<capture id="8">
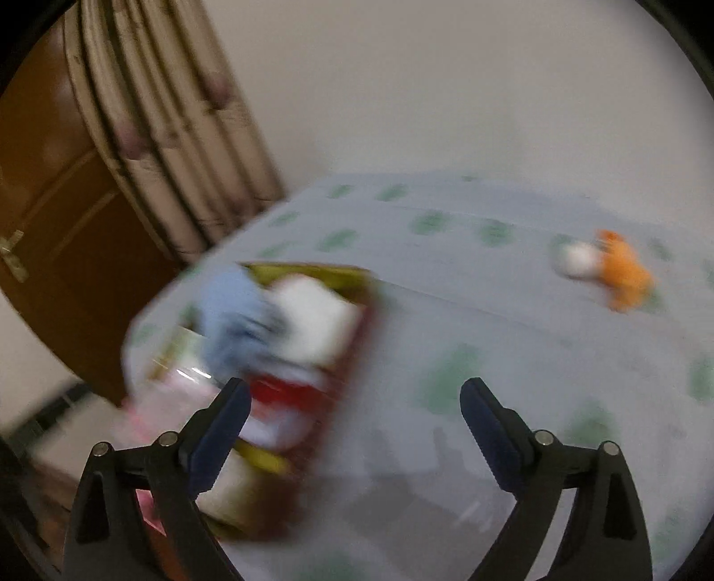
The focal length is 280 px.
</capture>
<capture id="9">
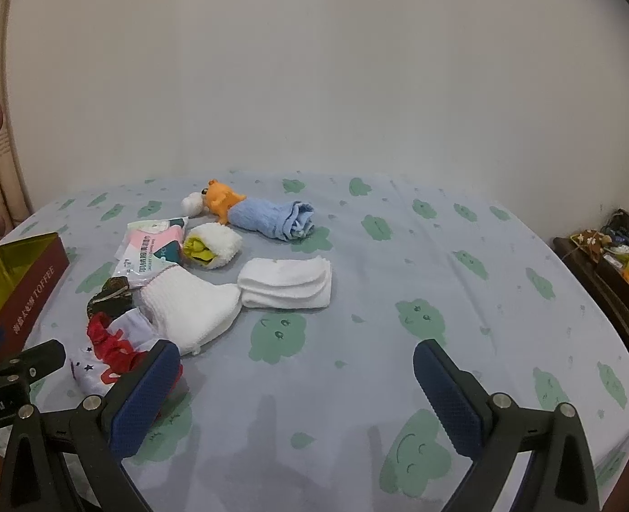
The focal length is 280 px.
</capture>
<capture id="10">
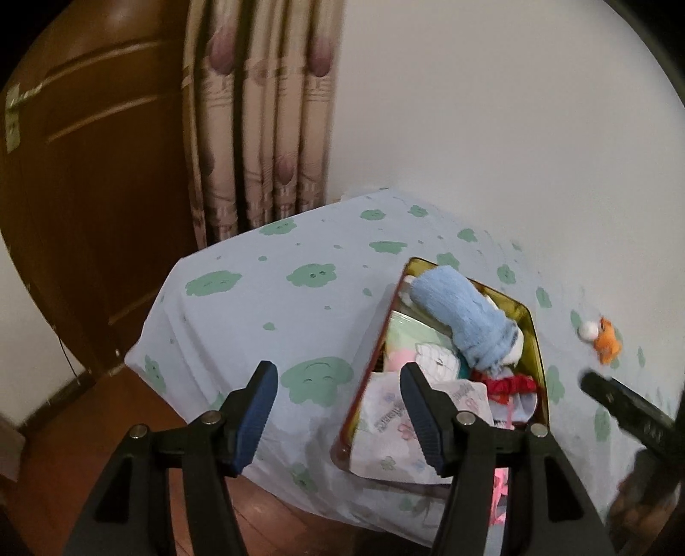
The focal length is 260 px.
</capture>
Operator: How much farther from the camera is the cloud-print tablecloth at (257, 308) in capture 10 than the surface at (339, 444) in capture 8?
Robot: 9.4 cm
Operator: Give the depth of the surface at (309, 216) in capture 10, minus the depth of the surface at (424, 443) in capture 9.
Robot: 30.7 cm
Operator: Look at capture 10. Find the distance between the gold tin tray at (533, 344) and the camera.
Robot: about 23.2 cm
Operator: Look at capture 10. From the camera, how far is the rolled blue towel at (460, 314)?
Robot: about 21.2 cm
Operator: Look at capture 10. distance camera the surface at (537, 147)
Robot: about 37.2 cm
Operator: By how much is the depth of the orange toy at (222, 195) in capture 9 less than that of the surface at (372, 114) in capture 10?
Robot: 22.1 cm
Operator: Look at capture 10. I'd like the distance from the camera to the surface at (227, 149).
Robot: about 53.4 cm
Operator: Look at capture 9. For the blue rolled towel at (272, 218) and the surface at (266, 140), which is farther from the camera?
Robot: the surface at (266, 140)
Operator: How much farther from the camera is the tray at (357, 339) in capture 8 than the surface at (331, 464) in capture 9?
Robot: 7.7 cm
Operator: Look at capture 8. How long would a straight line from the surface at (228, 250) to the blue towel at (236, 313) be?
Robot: about 33.4 cm
